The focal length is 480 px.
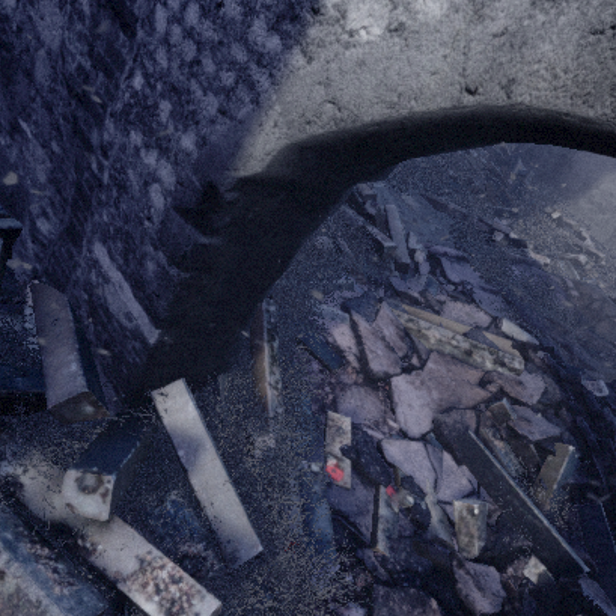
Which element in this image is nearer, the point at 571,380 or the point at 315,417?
the point at 315,417

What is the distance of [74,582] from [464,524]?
2.94 meters

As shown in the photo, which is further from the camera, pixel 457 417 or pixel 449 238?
pixel 449 238

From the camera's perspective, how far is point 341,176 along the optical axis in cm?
214

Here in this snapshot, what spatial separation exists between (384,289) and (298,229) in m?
3.57

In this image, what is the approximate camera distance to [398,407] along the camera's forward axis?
15.2 feet

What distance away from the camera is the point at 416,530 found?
373 cm

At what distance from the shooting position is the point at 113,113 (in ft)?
7.97

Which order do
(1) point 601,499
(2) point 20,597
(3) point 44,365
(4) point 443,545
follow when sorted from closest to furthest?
(2) point 20,597 → (3) point 44,365 → (4) point 443,545 → (1) point 601,499

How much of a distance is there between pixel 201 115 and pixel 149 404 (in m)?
1.85

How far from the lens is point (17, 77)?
315 cm

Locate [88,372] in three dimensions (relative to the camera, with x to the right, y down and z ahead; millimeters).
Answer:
(-1171, 350, 2604)

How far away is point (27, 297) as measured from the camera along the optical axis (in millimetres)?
3171

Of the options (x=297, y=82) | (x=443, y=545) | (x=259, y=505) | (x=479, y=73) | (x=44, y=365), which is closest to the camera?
(x=479, y=73)

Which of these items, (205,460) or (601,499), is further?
(601,499)

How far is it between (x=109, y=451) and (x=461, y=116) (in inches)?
84.3

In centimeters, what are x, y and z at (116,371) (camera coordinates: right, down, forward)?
(-112, 38, 287)

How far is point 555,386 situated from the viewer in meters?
5.27

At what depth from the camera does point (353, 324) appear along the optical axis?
505 centimetres

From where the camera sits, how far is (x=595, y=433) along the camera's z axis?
16.8 ft

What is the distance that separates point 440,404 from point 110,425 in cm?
321

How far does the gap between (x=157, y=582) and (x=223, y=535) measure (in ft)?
1.75

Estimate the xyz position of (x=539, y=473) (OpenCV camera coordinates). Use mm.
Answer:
(2185, 1561, 4425)
